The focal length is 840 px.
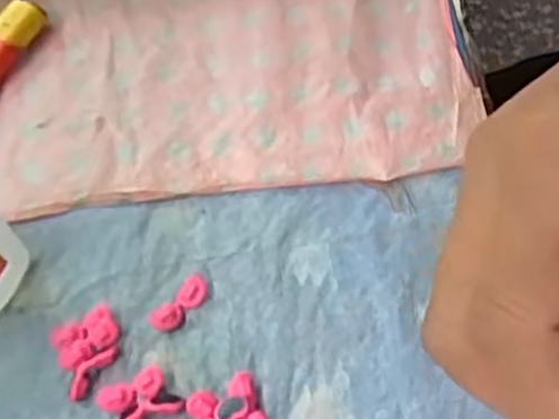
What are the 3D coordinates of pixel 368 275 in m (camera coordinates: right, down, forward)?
(0.034, 0.025, 0.320)

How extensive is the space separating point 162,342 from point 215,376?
2.5cm

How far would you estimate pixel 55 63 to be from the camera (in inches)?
15.44

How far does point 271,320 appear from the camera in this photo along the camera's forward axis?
31.8cm

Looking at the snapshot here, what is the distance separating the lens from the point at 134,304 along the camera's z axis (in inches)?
13.02

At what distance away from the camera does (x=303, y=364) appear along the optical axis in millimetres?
309

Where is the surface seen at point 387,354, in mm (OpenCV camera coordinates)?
(39, 53, 305)

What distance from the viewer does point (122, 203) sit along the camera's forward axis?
0.35 metres

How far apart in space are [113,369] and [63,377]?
19mm

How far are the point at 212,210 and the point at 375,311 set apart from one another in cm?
8.0

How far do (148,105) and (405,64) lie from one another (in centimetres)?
11.3

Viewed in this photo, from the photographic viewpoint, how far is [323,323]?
314mm

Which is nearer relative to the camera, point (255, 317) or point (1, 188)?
point (255, 317)

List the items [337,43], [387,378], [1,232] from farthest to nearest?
1. [337,43]
2. [1,232]
3. [387,378]

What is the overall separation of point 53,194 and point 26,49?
0.251 ft

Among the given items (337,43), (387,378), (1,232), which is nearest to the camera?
(387,378)

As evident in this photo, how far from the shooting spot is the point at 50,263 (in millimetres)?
348

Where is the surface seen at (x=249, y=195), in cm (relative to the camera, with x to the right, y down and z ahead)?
(-1.2, -0.5, 34.4)

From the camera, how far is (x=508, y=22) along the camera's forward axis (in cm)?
117.8

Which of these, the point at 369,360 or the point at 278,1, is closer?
the point at 369,360

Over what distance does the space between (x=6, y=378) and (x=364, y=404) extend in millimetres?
133

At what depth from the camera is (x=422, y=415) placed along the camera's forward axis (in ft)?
0.96
